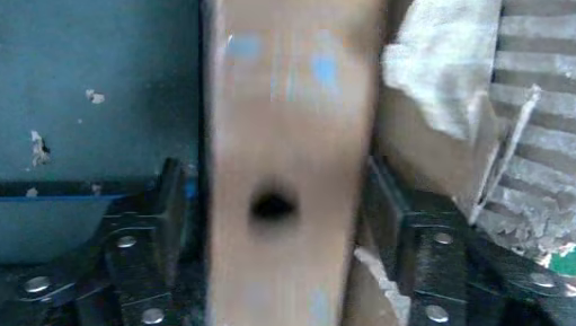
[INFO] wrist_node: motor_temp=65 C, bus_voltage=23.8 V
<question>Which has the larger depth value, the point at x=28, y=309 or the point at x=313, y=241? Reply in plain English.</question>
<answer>Probably the point at x=313, y=241.</answer>
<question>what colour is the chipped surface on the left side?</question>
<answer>Dark teal</answer>
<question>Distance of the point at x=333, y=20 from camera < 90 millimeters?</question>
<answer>Nope</answer>
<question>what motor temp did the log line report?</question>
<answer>65 C</answer>
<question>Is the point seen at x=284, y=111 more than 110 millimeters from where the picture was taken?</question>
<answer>Yep</answer>
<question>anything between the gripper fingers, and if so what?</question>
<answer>A brown piece with a dark round spot</answer>
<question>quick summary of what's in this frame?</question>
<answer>A blurry brown piece with a dark round spot sits between two black gripper fingers, with a chipped dark teal surface on the left and torn corrugated cardboard on the right.</answer>
